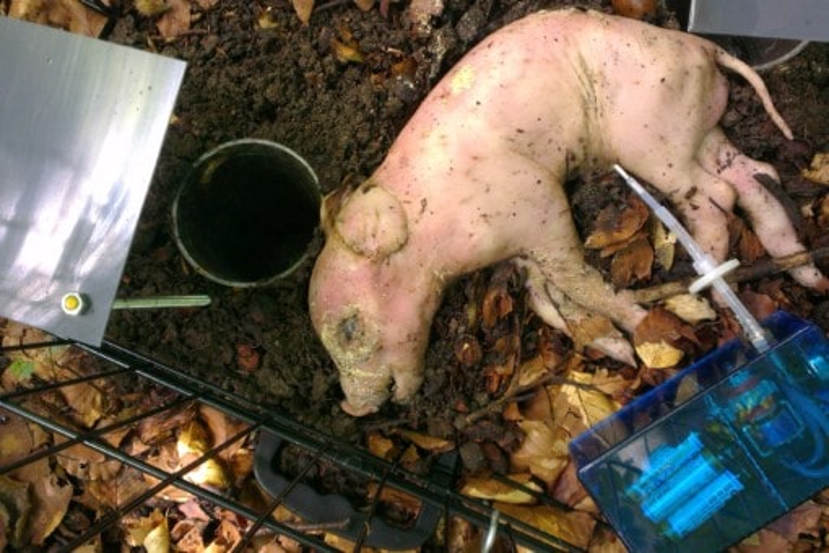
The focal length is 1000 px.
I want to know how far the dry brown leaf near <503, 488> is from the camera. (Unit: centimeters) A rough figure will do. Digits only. 63
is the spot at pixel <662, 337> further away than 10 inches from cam Yes.
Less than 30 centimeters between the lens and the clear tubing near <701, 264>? No.
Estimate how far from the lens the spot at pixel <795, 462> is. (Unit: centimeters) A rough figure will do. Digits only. 53
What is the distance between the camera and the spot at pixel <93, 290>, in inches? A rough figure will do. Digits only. 20
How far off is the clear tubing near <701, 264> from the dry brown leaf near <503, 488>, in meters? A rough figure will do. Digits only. 0.19
